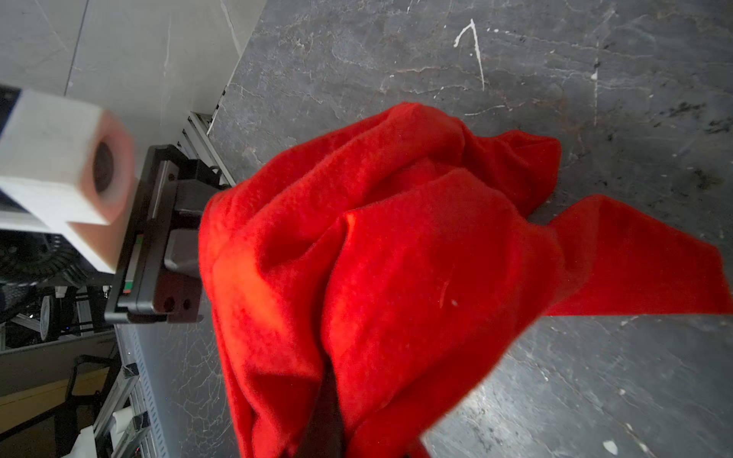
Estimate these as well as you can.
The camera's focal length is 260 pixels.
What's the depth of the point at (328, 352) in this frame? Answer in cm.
The camera is 7.9 centimetres from the point at (328, 352).

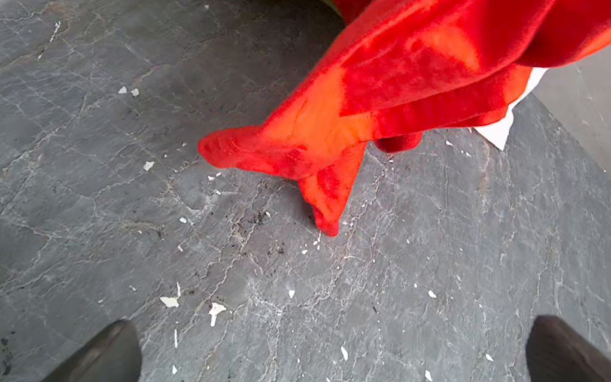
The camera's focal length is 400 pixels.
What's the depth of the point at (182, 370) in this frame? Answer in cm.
The camera is 21.5 centimetres from the point at (182, 370).

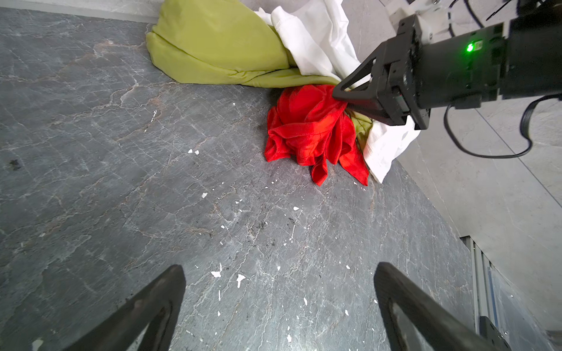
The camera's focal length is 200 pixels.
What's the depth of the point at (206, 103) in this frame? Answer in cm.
The camera is 27.9 centimetres from the point at (206, 103).

